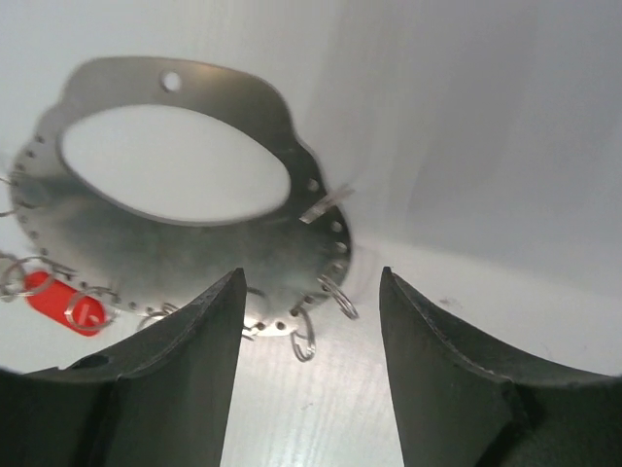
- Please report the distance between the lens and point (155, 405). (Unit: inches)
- Roughly 2.7 in.
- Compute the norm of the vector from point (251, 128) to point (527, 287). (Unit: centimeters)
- Roughly 12.7 cm.
